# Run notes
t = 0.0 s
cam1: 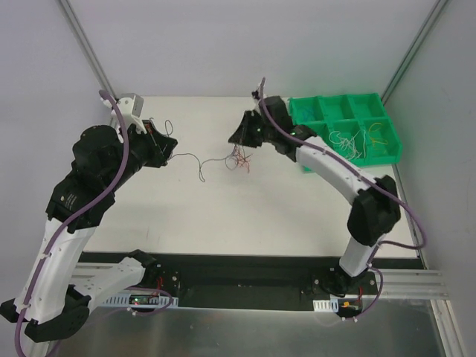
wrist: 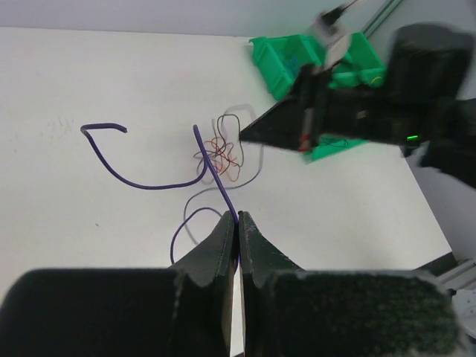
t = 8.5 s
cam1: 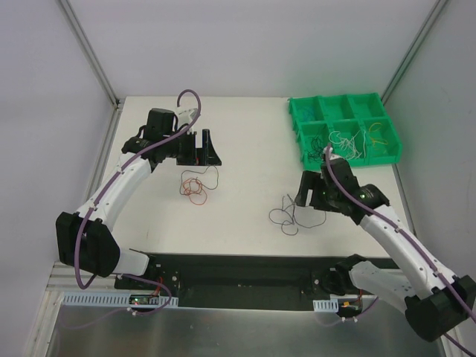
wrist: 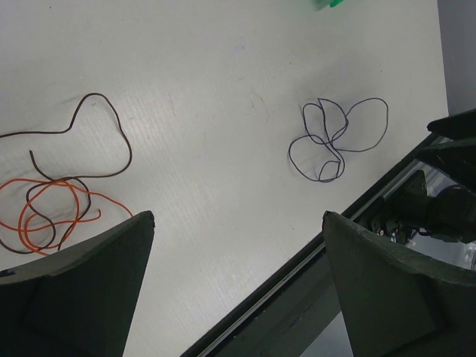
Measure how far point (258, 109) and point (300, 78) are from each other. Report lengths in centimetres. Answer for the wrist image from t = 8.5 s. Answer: 8.6
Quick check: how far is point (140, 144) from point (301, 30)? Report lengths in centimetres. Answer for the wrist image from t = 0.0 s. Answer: 57.6
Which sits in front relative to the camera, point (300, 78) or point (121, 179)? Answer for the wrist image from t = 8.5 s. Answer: point (121, 179)
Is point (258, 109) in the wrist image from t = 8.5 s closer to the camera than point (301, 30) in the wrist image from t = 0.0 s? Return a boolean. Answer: True
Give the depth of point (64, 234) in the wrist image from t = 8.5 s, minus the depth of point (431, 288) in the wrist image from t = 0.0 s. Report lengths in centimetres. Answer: 24.4
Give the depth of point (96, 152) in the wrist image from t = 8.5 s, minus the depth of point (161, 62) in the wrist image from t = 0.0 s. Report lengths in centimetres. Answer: -36.8
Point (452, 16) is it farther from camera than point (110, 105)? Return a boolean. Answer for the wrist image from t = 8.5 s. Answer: True
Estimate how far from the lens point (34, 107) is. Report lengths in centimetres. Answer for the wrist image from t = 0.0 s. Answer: 51.8
